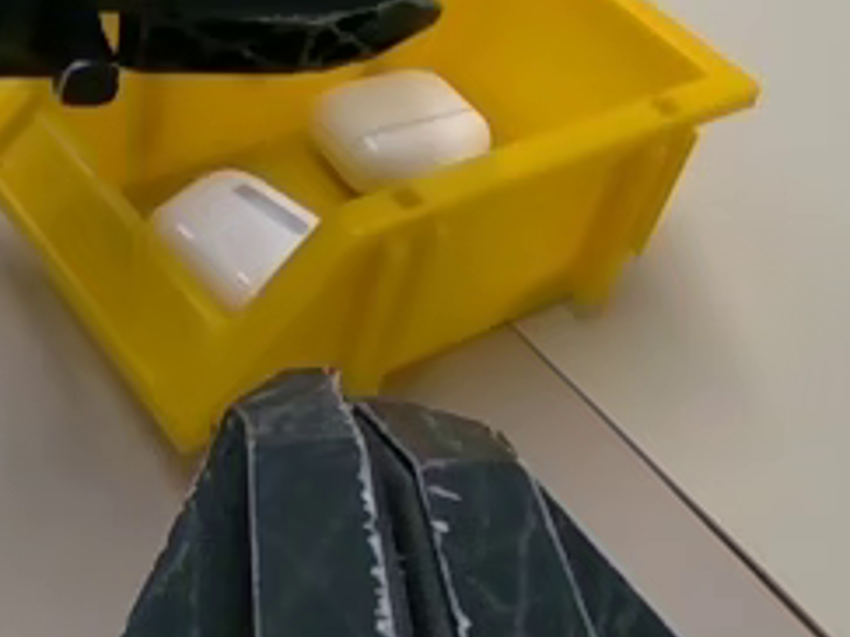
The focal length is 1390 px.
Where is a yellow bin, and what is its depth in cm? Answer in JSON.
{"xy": [519, 250], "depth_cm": 35.0}
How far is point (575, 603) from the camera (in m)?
0.068
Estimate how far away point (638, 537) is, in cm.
34.7
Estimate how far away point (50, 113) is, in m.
0.351
